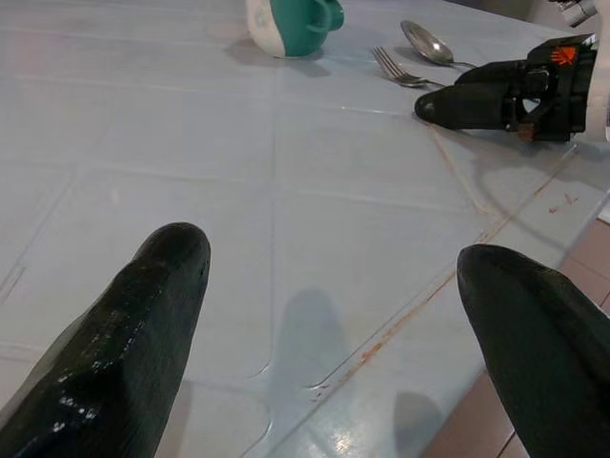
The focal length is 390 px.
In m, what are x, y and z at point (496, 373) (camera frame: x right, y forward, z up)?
(0.041, 0.084, -0.031)

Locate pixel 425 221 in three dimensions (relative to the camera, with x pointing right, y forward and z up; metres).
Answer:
(0.061, 0.204, 0.004)

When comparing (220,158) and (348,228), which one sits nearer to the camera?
(348,228)

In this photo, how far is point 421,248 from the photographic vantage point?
189 millimetres

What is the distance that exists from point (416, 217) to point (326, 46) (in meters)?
0.243

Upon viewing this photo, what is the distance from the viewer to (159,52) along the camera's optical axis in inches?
13.42

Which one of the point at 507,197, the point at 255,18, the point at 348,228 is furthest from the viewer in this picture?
the point at 255,18

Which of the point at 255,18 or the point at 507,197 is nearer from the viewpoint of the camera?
the point at 507,197

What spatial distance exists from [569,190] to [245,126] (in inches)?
8.07

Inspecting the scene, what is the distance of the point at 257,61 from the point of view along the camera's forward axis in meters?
0.336

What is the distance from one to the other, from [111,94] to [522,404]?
0.306 meters

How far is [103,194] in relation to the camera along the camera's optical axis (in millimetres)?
201

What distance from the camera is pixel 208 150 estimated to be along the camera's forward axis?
0.235 meters

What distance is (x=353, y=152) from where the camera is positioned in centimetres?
24.5

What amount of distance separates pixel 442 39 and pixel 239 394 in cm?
42.5

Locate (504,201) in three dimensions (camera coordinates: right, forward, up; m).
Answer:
(0.112, 0.221, 0.016)

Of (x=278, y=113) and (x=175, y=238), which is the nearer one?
(x=175, y=238)

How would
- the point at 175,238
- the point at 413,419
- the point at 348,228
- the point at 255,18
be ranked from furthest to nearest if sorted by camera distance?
the point at 255,18
the point at 348,228
the point at 413,419
the point at 175,238

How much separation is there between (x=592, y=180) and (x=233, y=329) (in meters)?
0.233

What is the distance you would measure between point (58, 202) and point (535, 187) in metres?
0.265

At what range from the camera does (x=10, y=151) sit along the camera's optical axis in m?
0.224

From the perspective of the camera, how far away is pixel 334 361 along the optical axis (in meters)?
0.144

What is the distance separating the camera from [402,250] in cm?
18.7
